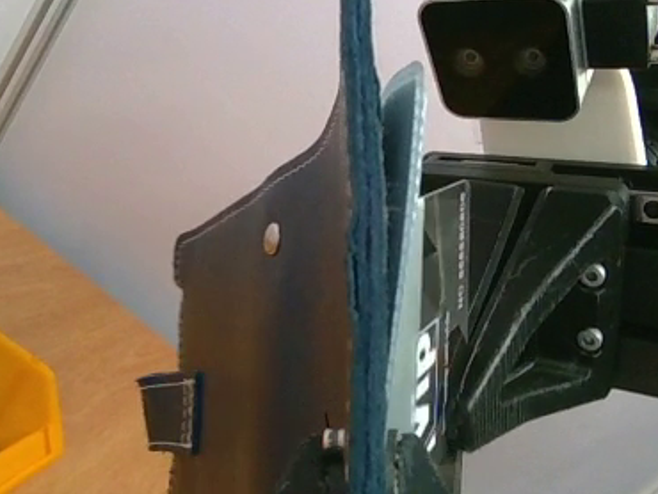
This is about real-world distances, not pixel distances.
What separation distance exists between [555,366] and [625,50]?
0.090m

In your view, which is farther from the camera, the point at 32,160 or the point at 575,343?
the point at 32,160

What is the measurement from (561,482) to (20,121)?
78.7cm

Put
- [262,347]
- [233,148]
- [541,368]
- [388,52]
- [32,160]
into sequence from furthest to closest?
1. [32,160]
2. [233,148]
3. [388,52]
4. [541,368]
5. [262,347]

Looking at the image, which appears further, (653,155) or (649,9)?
(653,155)

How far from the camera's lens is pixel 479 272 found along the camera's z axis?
18.7 centimetres

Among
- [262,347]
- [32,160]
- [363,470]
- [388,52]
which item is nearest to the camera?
[363,470]

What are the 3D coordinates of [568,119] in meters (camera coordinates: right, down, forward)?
(0.067, -0.036, 0.193)

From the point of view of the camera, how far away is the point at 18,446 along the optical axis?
0.500 m

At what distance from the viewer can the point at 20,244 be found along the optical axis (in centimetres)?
82.0

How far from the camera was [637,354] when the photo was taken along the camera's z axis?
0.682ft

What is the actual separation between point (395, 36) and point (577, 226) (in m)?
0.621

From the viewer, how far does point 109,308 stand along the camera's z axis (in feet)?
2.669

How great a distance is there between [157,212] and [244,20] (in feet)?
0.827

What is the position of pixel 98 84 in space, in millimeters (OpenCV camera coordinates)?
(-281, -199, 855)

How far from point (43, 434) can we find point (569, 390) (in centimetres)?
44.5

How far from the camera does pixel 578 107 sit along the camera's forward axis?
18.9 centimetres

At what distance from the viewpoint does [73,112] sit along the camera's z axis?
2.845 ft

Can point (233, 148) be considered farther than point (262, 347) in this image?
Yes

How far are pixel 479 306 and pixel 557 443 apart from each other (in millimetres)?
675

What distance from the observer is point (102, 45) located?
0.847m

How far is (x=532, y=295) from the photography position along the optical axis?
0.173 m

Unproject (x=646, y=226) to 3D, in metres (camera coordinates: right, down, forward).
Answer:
(0.095, -0.006, 0.204)
